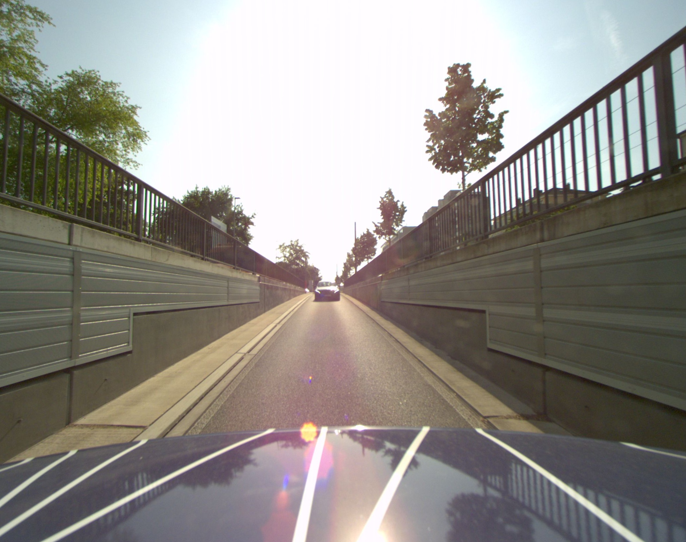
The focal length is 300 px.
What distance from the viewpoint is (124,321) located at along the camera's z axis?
3.80m

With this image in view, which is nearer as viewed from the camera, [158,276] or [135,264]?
[135,264]

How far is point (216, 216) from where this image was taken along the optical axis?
1616 inches

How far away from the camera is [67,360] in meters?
2.88

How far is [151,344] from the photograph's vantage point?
4407mm

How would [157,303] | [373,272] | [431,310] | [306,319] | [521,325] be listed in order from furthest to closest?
[373,272] > [306,319] > [431,310] > [157,303] > [521,325]

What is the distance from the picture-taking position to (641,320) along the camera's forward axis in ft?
7.20

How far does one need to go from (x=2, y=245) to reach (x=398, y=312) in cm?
825

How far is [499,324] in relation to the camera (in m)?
3.85

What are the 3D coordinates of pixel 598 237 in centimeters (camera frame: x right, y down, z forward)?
(207, -27, 260)

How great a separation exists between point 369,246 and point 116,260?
24525 millimetres

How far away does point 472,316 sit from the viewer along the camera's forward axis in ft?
14.9

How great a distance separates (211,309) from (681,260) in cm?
712

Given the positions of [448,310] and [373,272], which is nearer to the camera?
[448,310]

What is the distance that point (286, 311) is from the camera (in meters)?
14.3

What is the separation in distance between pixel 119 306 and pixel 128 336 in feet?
1.48

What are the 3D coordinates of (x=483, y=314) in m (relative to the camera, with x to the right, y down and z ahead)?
(1.91, 0.61, 4.24)

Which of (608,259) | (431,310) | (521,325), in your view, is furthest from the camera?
(431,310)

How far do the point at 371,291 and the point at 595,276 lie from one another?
1240cm

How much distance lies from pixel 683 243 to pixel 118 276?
531 centimetres

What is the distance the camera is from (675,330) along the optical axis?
78.6 inches

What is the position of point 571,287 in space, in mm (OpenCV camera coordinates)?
(2001, 146, 2787)
